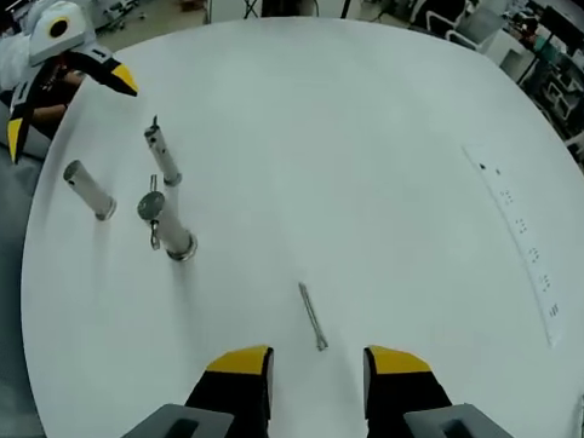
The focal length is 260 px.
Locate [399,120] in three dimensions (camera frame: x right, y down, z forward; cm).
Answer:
(13.4, -12.8, 29.1)

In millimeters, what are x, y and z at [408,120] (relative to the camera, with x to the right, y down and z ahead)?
(150, -131, 294)

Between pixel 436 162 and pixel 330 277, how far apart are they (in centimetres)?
19.3

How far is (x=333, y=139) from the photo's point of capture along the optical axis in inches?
10.19

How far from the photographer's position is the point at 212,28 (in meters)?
0.400

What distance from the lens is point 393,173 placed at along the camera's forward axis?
9.66 inches

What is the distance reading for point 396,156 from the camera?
258 millimetres

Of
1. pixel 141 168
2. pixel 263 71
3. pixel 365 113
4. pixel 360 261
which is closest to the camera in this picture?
pixel 360 261

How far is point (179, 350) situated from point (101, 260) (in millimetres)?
107

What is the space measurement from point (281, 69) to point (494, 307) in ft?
1.287

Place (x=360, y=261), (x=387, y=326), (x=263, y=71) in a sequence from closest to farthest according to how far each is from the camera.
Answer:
(x=387, y=326) → (x=360, y=261) → (x=263, y=71)

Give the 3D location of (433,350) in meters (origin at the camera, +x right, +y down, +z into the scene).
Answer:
(0.113, 0.105, 0.165)

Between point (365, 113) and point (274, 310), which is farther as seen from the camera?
point (365, 113)

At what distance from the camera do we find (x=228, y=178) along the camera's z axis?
22.5cm

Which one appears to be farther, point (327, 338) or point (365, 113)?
point (365, 113)

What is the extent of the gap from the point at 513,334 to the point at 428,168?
0.681ft

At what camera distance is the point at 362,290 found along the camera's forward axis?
0.187 m

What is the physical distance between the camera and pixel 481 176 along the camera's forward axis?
265mm

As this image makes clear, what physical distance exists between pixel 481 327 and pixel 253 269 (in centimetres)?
21.3

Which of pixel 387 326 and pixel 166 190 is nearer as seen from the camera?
pixel 387 326

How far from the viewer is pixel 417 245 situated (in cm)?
20.9

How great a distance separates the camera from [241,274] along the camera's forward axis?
186 mm

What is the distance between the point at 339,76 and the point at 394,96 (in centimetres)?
8.2
